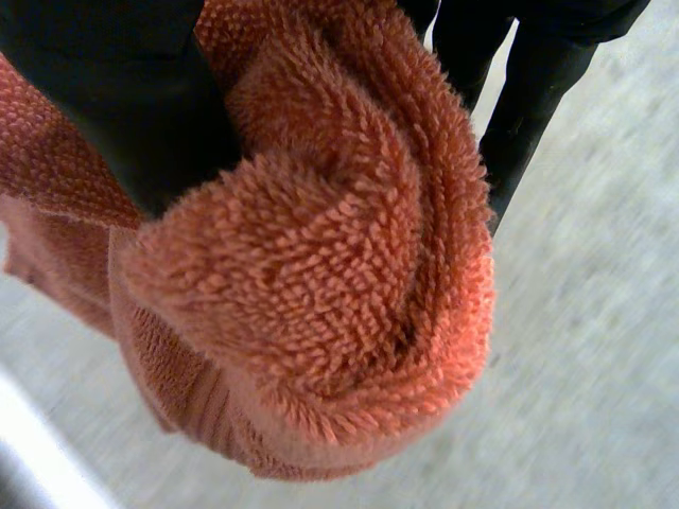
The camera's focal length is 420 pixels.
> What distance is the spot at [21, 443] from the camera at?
The z-distance from the camera to the spot at [21, 443] is 37.8 centimetres.
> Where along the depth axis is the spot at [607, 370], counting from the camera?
Judging by eye, the spot at [607, 370] is 49.2 centimetres from the camera.
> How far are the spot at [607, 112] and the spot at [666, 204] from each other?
Taking depth into account, the spot at [607, 112] and the spot at [666, 204] are 14.5 centimetres apart.
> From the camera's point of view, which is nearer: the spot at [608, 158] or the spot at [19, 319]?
Looking at the spot at [608, 158] and the spot at [19, 319], what sits nearer the lens is the spot at [19, 319].
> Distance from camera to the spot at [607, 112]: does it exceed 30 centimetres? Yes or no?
Yes.
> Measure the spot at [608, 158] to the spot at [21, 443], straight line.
The distance from the spot at [608, 158] to the spot at [21, 443] is 73.7 centimetres.
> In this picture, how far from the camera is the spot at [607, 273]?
The spot at [607, 273] appears at a camera distance of 51.8 centimetres.
